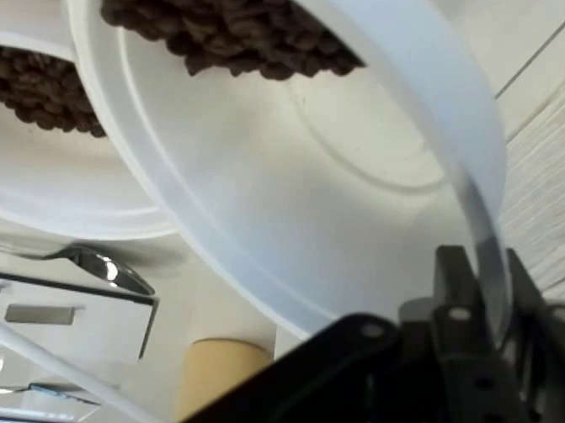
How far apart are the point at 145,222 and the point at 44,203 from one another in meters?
0.055

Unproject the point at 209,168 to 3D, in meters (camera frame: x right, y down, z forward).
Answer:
(-0.027, -0.016, 0.235)

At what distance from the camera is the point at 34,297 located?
1.926 feet

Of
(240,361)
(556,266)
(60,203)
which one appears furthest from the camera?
(240,361)

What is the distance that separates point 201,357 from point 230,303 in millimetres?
112

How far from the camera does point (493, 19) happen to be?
10.61 inches

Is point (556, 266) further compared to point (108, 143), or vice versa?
point (108, 143)

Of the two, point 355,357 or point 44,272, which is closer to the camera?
point 355,357

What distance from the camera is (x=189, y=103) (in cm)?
22.4

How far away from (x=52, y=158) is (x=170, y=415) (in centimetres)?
74.1

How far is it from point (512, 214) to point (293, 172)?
0.449 feet

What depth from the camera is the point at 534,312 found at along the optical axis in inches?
4.89

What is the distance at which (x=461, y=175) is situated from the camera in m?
0.126

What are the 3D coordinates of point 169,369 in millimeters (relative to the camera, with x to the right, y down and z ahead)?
(-138, 197, 789)

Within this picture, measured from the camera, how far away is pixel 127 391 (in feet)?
2.932

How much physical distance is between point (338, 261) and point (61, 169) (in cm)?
20.3

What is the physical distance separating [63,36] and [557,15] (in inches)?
8.12

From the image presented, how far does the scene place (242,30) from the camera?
18.0 centimetres

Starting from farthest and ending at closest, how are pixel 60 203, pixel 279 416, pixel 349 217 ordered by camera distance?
pixel 60 203 > pixel 349 217 > pixel 279 416

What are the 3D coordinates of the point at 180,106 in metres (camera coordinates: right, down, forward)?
(-0.035, -0.037, 0.223)

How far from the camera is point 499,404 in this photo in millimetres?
89

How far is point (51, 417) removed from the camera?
104.8cm
